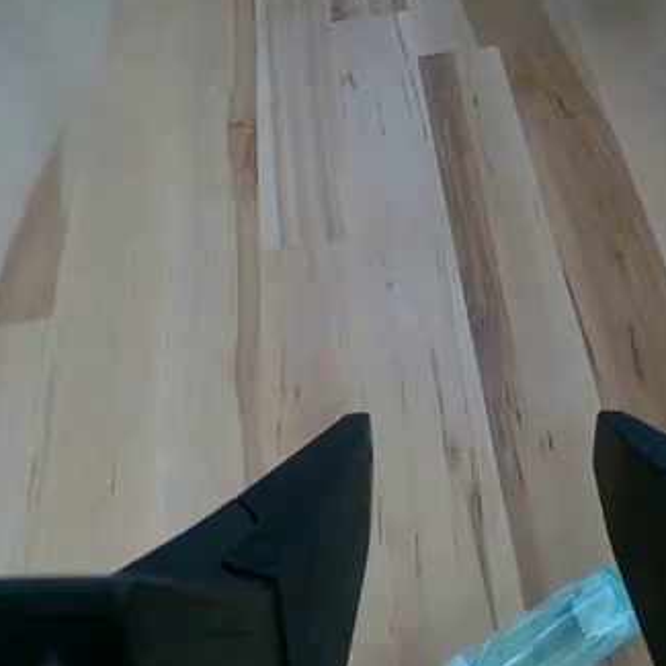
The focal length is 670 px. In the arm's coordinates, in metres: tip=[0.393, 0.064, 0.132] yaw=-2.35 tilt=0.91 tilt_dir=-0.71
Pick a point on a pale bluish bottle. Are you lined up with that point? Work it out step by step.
Pale bluish bottle: pixel (537, 654)
Where the gripper would land if lowered straight down: (497, 586)
Offset right in the picture ≈ 0.012 m
Offset up in the picture ≈ -0.022 m
Picture right, in the arm's axes = (cos(yaw), sin(yaw)) = (cos(-2.35), sin(-2.35)) = (-0.703, -0.711)
Picture up, in the arm's axes = (-sin(yaw), cos(yaw)) = (0.711, -0.703)
Move = offset right * picture right + offset up * picture up = 0.012 * (-0.703, -0.711) + (-0.022) * (0.711, -0.703) = (-0.024, 0.007) m
Goal = tip + move = (0.393, 0.064) + (-0.024, 0.007) = (0.369, 0.071) m
Length of the move = sqrt((-0.024)^2 + 0.007^2) = 0.025 m
Lined up (within 0.02 m)? 0.025 >= 0.02, so no
